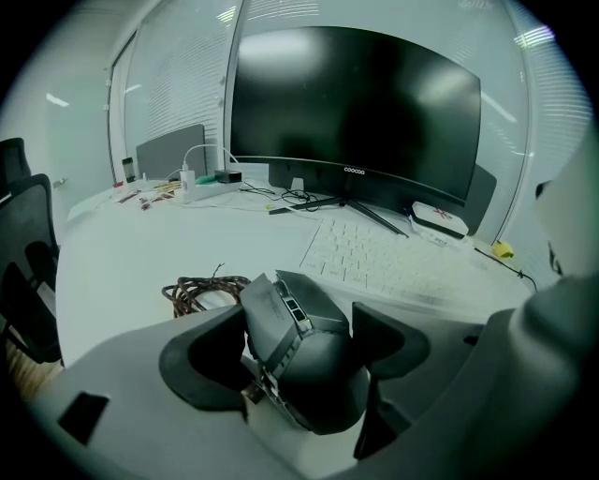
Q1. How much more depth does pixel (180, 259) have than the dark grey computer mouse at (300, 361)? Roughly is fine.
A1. Roughly 9 cm farther from the camera.

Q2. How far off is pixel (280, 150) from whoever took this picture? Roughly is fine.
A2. About 29 cm from the camera.

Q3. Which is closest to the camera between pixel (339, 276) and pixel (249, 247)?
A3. Pixel (339, 276) is closest.

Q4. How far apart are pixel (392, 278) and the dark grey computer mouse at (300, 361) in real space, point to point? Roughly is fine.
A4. About 13 cm apart.

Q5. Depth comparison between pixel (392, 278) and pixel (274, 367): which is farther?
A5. Pixel (392, 278) is farther.

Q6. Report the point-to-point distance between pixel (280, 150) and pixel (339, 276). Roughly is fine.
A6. It's about 29 cm.

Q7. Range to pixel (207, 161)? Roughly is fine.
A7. Its depth is about 51 cm.

